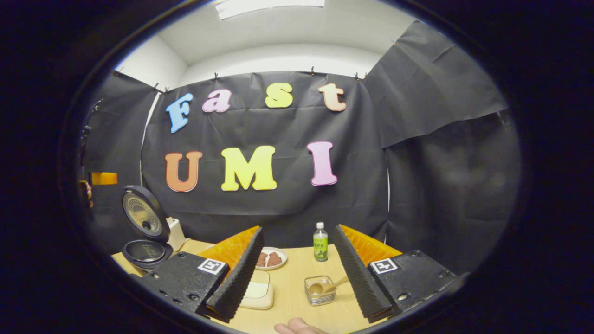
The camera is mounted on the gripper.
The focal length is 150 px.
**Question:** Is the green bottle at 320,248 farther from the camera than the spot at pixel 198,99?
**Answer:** No.

